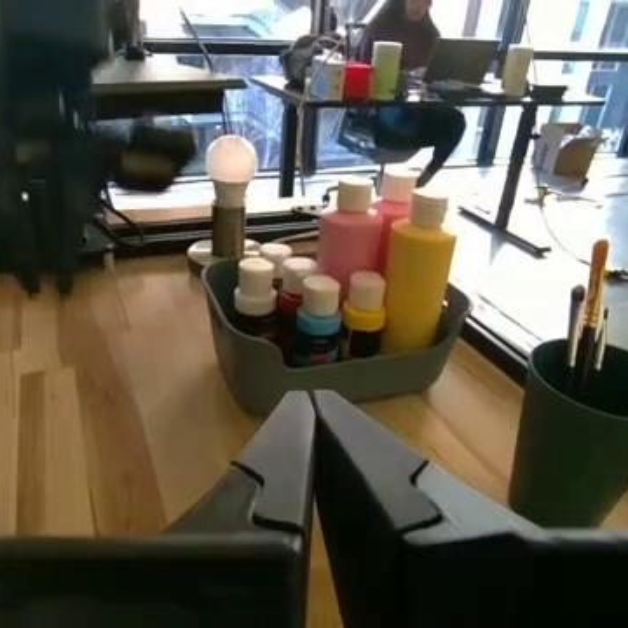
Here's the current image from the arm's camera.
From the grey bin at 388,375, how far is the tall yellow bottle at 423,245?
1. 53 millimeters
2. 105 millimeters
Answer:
2. 105 millimeters
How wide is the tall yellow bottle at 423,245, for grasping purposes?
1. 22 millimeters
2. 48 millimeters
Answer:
2. 48 millimeters
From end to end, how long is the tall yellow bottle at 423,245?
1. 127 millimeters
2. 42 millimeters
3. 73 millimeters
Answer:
1. 127 millimeters
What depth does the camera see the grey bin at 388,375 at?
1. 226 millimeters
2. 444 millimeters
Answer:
2. 444 millimeters
